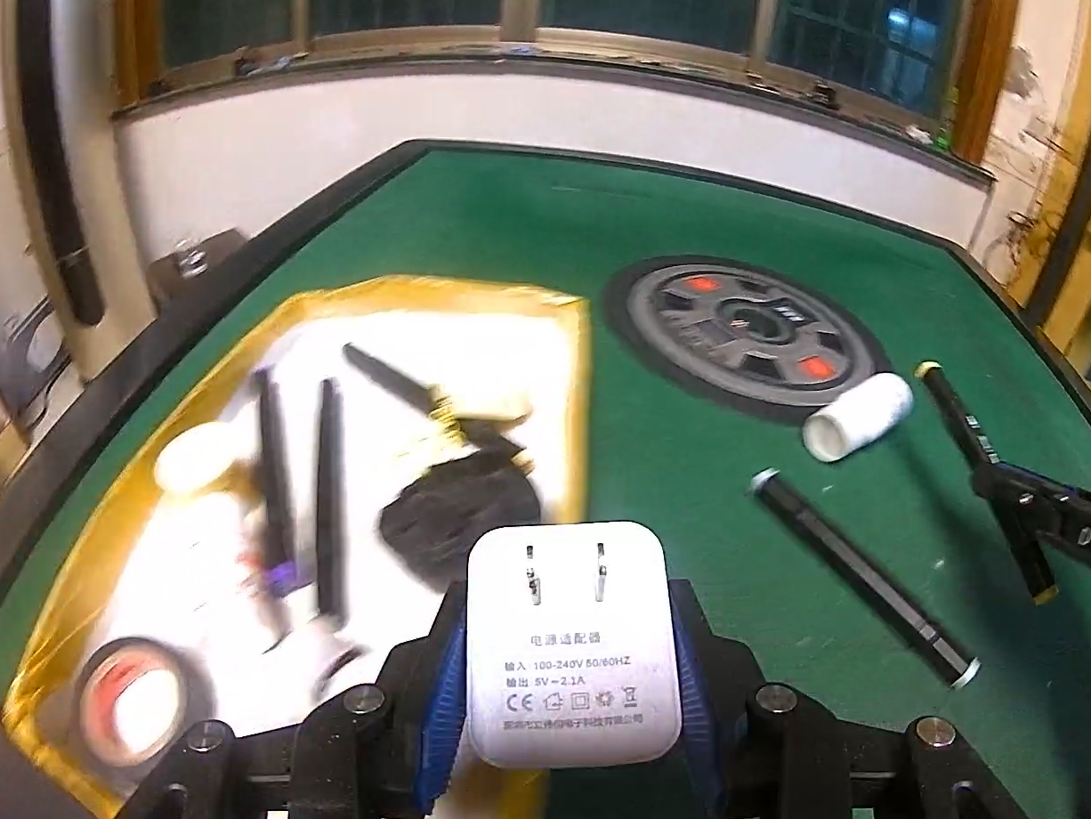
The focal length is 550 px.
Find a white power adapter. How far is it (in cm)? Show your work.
Position in the image: (569, 649)
Edge pixels: (466, 650), (673, 641)
Span in the image = sqrt((673 - 466)**2 + (650 - 641)**2) = 207 px
Actual span ~ 3.9 cm
Depth = focal length * actual span / span in the image = 550 * 3.9 / 207 = 10.4 cm
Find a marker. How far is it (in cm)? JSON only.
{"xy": [965, 437], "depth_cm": 22.8}
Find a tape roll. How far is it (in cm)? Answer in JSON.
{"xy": [128, 709], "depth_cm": 13.8}
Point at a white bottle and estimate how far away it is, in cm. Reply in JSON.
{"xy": [858, 416], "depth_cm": 27.0}
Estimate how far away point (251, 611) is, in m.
0.178
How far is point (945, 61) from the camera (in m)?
1.006
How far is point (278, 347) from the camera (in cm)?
29.2
